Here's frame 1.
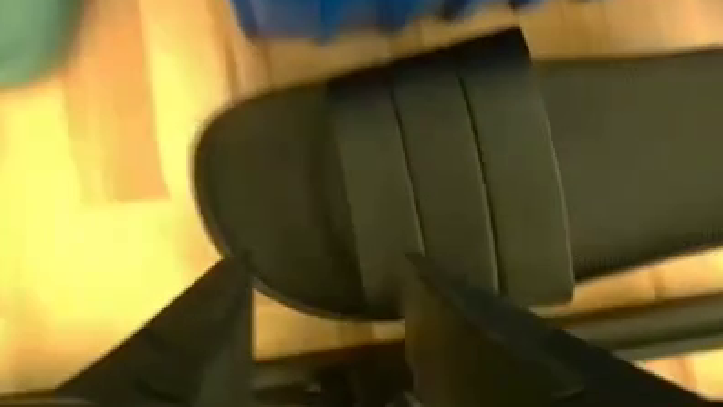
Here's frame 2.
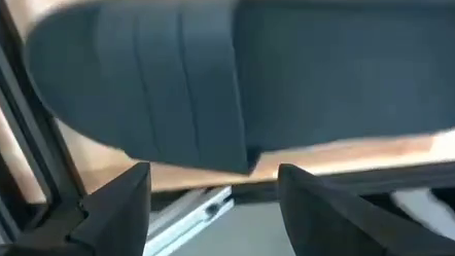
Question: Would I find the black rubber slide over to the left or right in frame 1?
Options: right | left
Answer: right

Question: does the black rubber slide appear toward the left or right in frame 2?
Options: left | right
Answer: right

